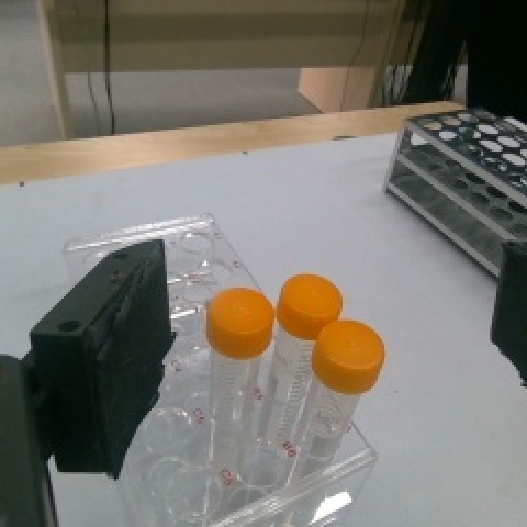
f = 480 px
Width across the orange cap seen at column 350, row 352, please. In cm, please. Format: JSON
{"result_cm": 1.9}
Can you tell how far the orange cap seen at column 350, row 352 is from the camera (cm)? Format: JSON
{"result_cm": 13.9}
